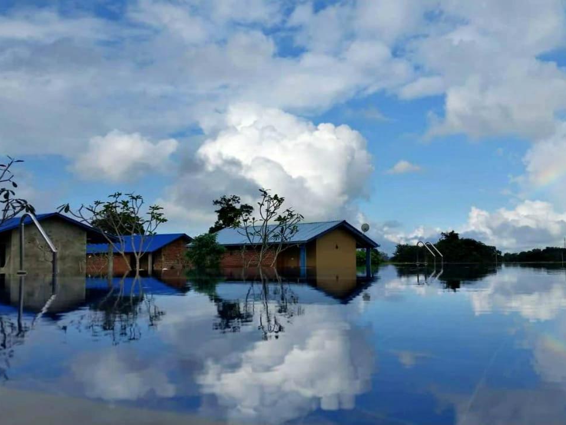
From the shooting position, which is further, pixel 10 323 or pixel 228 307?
pixel 228 307

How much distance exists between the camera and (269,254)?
1777 inches

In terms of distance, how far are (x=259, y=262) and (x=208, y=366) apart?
36329mm

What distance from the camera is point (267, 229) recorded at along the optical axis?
44.4 meters

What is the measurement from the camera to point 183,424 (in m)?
3.77

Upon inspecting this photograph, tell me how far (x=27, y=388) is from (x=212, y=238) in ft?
126

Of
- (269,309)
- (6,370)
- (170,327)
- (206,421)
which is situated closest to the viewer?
(206,421)

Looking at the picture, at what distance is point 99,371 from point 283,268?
35302mm

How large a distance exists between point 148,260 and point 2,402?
4462 cm

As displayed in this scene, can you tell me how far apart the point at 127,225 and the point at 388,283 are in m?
35.0

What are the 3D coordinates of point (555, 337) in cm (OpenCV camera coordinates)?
(326, 149, 703)

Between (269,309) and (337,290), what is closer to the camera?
(269,309)

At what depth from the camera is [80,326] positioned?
8213mm

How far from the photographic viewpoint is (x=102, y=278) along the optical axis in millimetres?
26492

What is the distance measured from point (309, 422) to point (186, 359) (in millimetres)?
2260

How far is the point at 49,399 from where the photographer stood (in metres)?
4.39

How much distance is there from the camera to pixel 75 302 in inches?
475

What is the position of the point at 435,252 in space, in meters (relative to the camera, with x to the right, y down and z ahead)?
(15.85, 4.15, 61.59)

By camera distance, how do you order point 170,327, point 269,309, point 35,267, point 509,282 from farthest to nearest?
point 35,267, point 509,282, point 269,309, point 170,327

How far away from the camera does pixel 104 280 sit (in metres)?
24.3

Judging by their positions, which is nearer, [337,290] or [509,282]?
[337,290]

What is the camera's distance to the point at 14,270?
103 feet

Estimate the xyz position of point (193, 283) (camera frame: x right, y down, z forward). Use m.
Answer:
(-2.99, 2.38, 20.20)
